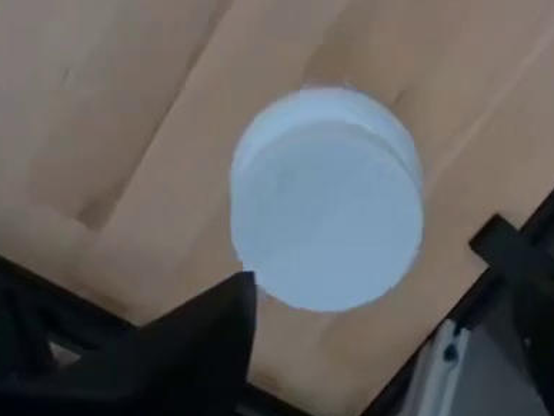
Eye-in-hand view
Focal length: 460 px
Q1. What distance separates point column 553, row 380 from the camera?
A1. Looks like 8.3cm.

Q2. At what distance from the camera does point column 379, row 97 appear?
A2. About 24.5cm from the camera.

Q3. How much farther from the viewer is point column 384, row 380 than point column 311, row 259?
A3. 17.7cm behind.

